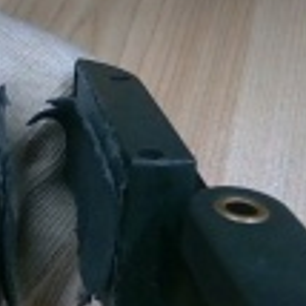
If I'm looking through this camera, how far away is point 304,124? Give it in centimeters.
15.4 centimeters
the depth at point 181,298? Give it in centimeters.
8.1 centimeters
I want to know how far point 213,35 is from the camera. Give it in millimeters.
164 millimeters
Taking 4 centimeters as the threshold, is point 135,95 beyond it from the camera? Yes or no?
yes
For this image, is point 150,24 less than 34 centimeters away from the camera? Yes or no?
yes
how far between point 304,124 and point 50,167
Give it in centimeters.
7.5 centimeters
